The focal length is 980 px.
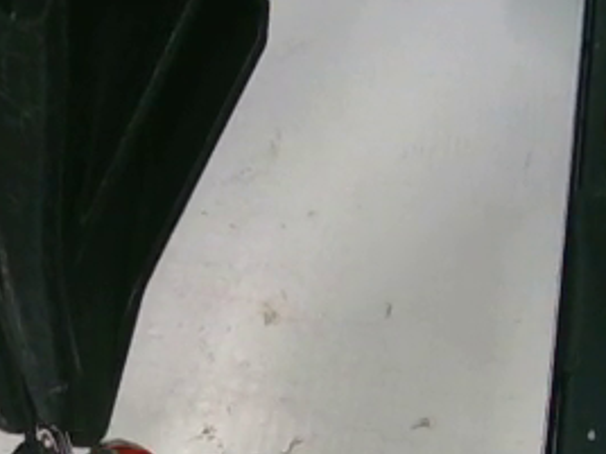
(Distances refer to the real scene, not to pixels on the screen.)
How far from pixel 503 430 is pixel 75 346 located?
217 mm

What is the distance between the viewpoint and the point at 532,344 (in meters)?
0.356

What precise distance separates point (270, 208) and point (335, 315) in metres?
0.062

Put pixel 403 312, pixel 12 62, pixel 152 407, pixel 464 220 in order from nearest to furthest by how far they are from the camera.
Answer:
pixel 12 62
pixel 152 407
pixel 403 312
pixel 464 220

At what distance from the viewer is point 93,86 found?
13.3 centimetres

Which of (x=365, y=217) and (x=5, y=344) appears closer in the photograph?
(x=5, y=344)

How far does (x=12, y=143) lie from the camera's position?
0.124 metres

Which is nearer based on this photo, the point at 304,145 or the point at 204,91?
the point at 204,91

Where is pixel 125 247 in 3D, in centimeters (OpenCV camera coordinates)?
(-2.8, 0.3, 15.2)

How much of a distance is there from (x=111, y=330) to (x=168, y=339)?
0.695 ft

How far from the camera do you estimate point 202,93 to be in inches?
6.34

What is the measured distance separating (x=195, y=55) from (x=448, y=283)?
0.239 meters

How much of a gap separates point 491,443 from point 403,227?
102mm

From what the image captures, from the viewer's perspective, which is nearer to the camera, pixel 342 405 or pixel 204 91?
pixel 204 91

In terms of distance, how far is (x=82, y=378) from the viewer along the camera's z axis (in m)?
0.146

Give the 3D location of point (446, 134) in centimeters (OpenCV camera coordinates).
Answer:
(5.7, -3.7, 43.7)

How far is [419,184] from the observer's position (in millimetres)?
415

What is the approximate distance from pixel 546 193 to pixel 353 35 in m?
0.132

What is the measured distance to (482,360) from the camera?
35.2 centimetres

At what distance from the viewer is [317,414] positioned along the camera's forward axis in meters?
0.336

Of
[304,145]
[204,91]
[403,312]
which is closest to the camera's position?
[204,91]

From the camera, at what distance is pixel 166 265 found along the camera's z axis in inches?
15.25

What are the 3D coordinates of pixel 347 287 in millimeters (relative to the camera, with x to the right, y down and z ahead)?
(15, 23, 376)
